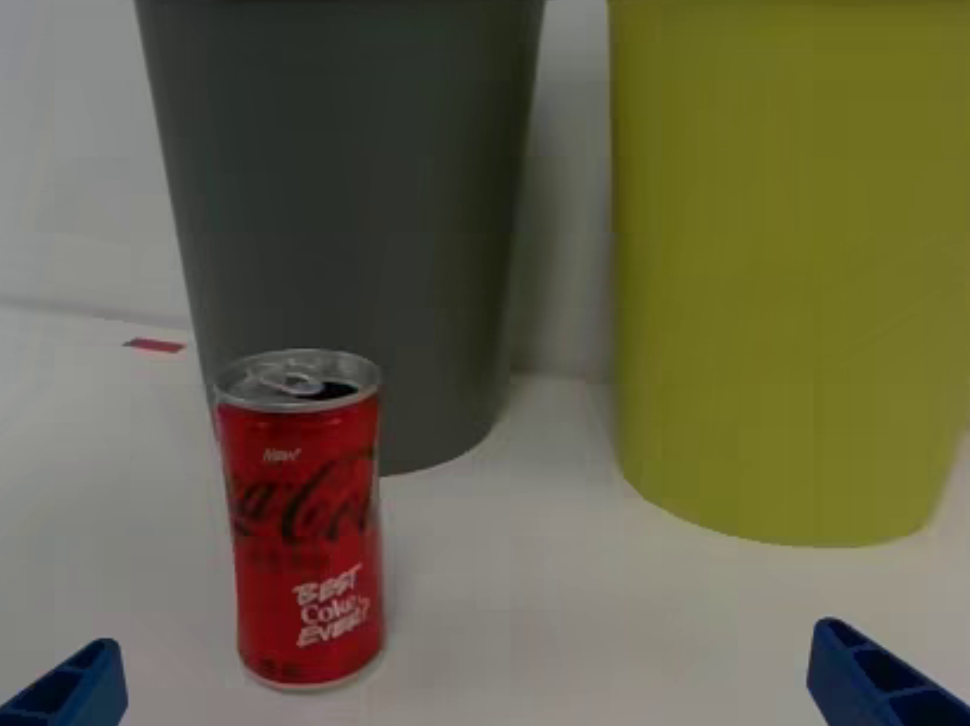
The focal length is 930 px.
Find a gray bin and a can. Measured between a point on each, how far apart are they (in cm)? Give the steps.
Gray bin: pixel (371, 172), depth ≈ 39.6 cm
Can: pixel (300, 449), depth ≈ 27.3 cm
Offset across the image ≈ 11.0 cm
Depth offset = 39.6 − 27.3 = 12.3 cm
Straight-line distance = √(offset across the image² + depth offset²) = √(11.0² + 12.3²) = 16.5 cm
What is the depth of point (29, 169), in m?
0.673
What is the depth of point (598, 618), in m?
0.353
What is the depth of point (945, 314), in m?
0.366
